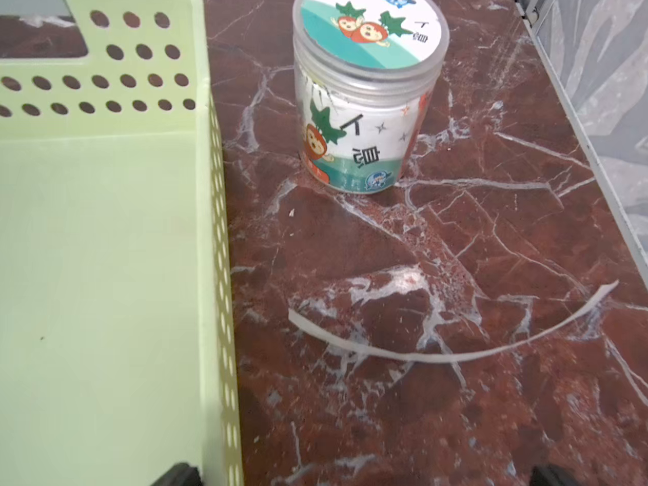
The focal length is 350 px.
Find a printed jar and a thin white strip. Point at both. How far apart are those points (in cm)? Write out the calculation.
Printed jar: pixel (366, 93), depth: about 17.5 cm
Thin white strip: pixel (448, 358), depth: about 20.6 cm
Gap in the image plane: about 14.0 cm
Depth gap = 20.6 - 17.5 = 3.1 cm
Total distance = sqrt(gap in the image plane^2 + depth gap^2) = sqrt(14.0^2 + 3.1^2) = 14.3 cm
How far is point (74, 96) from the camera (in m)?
0.20
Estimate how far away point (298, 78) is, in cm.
19.6
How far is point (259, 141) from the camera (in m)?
0.25
